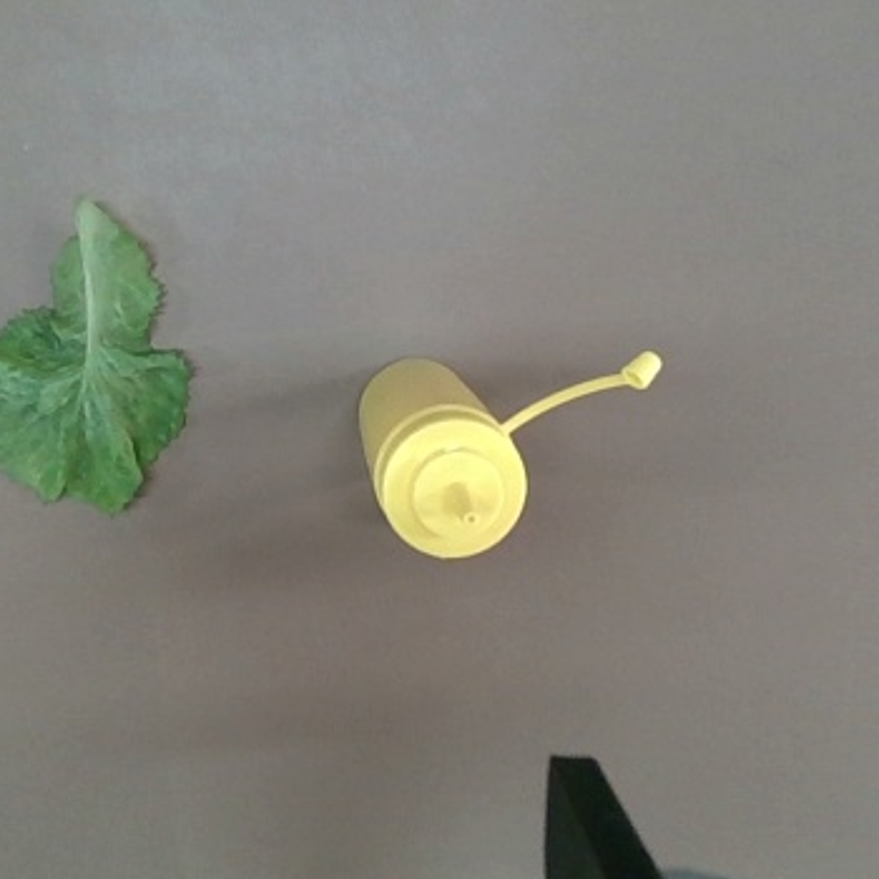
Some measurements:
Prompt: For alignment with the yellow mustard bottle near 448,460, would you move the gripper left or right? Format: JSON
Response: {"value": "right"}

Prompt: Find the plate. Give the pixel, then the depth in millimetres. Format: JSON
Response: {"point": null, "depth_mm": null}

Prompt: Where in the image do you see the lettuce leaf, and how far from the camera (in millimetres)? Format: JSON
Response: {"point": [84, 380], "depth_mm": 540}

